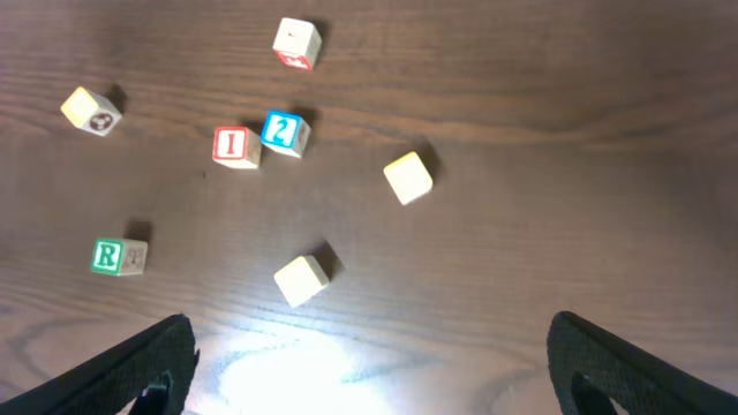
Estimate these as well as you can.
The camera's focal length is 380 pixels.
Operator: Would moving the red-and-white block @ (236, 144) rightward in the camera view bring it horizontally closer to the yellow block @ (81, 105)?
Robot: no
Operator: Suppose a bug flipped the camera feed horizontally. Would the yellow block @ (81, 105) then show up to the left or right of the red-and-white block @ (236, 144)?
Robot: right
